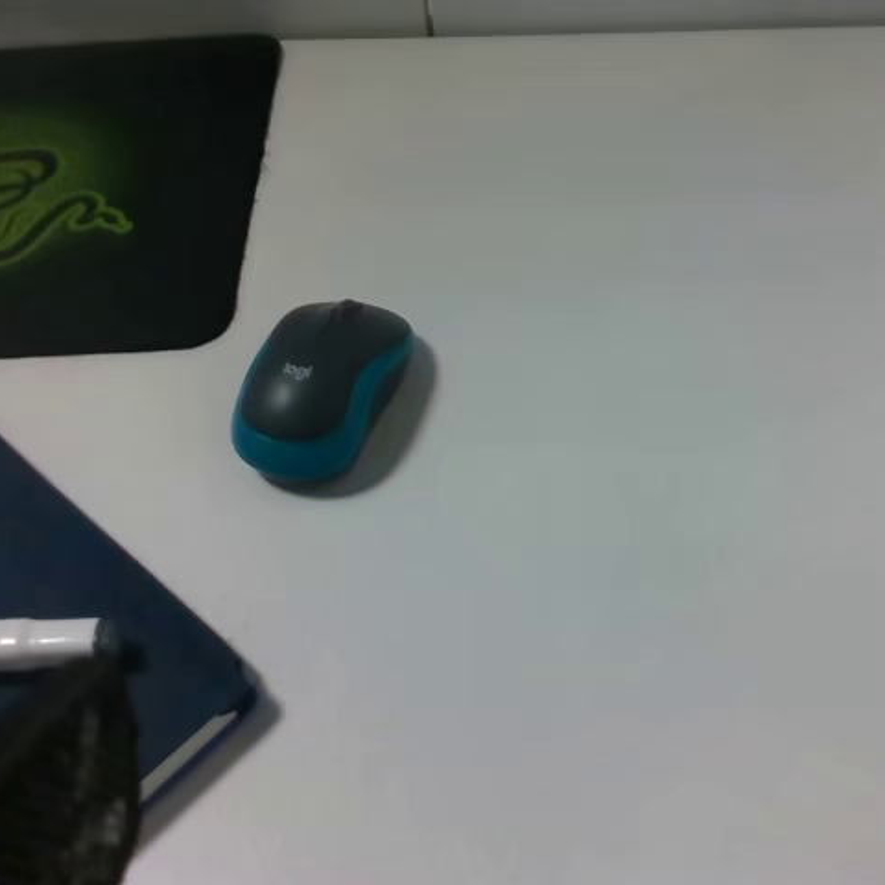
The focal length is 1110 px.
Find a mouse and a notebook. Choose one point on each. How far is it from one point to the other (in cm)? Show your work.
Mouse: at (321, 389), depth ~ 43.1 cm
Notebook: at (41, 592), depth ~ 41.4 cm
Difference across the image ~ 12.6 cm
Depth difference = 43.1 - 41.4 = 1.7 cm
Distance = sqrt(difference across the image**2 + depth difference**2) = sqrt(12.6**2 + 1.7**2) = 12.7 cm
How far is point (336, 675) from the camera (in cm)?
39.7
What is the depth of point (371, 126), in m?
0.572
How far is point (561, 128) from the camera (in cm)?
56.3
